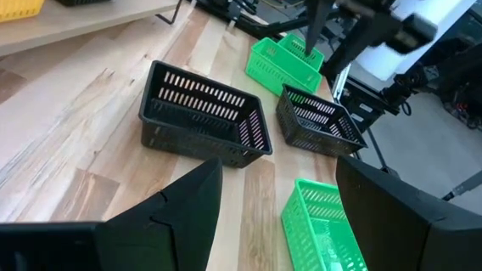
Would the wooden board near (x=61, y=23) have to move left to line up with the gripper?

No.

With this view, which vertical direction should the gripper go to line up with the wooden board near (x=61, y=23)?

up

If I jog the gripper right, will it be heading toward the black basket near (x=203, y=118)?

No.

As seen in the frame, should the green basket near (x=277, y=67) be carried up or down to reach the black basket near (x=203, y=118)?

down

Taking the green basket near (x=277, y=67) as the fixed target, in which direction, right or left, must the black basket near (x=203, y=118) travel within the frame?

right

